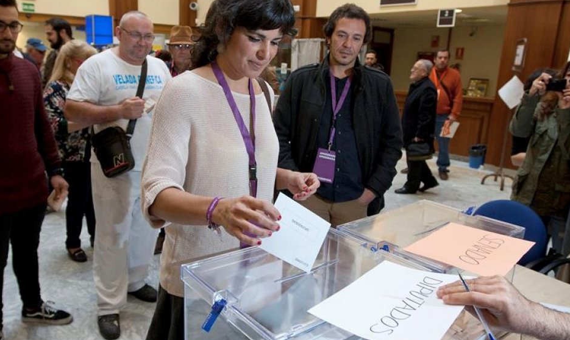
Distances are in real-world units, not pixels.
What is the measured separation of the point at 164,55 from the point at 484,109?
5025 mm

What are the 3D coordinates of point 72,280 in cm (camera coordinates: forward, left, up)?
(269, 135, -70)

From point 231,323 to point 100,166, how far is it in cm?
160

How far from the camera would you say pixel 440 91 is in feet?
19.6

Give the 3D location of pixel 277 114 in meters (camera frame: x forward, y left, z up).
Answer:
(2.15, 0.04, 0.29)

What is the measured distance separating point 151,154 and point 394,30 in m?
10.4

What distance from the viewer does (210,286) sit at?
835 mm

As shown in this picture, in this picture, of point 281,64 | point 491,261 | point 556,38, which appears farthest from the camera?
point 281,64

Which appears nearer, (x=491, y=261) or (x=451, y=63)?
(x=491, y=261)

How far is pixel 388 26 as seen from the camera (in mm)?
9914

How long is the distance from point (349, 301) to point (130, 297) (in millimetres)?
2092

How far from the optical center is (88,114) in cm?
207

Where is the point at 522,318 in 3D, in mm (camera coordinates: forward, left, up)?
(801, -454, -286)

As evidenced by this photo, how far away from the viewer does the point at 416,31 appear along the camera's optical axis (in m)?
9.94

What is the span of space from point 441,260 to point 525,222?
1.28m

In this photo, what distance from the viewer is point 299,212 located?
959 mm

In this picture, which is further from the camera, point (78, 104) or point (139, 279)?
point (139, 279)

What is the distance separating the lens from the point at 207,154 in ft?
3.54

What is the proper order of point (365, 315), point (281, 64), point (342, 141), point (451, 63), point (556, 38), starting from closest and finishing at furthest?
point (365, 315) → point (342, 141) → point (556, 38) → point (281, 64) → point (451, 63)

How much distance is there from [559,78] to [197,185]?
2688 millimetres

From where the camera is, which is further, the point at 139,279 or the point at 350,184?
the point at 139,279

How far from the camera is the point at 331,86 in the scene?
6.75 ft

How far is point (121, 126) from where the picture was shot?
215 centimetres
